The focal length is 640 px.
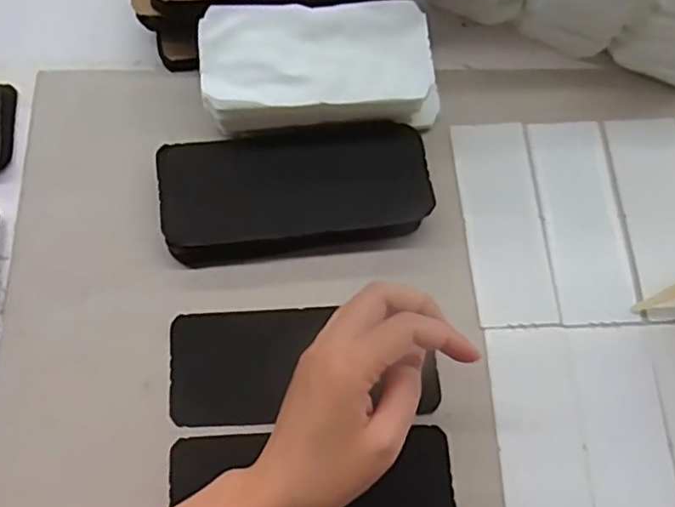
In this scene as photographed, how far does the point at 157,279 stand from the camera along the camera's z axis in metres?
0.414

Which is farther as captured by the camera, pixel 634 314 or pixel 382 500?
pixel 634 314

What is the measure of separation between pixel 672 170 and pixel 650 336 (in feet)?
0.401

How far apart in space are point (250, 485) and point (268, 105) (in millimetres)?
228

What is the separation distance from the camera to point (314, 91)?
0.412m

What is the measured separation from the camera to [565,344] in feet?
1.345

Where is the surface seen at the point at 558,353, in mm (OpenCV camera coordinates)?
(139, 63, 408)

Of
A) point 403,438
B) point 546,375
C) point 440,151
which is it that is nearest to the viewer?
point 403,438

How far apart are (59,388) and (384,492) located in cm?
20.8

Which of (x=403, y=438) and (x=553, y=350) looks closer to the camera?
(x=403, y=438)

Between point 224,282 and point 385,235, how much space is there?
0.369ft

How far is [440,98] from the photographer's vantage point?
1.533ft

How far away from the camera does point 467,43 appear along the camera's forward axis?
1.625 feet

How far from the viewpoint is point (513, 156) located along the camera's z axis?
0.455 meters

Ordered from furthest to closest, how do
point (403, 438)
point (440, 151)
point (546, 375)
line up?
1. point (440, 151)
2. point (546, 375)
3. point (403, 438)

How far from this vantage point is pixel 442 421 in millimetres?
392

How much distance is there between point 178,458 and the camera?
0.377 metres

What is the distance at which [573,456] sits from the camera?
38.9cm

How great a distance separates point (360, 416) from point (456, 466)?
100mm

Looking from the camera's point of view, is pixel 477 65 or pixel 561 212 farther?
pixel 477 65

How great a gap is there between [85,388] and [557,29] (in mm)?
401

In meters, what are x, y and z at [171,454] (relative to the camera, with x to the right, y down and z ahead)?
(-0.099, 0.120, 0.376)

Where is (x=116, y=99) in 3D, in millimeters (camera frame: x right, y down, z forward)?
(-158, -110, 457)
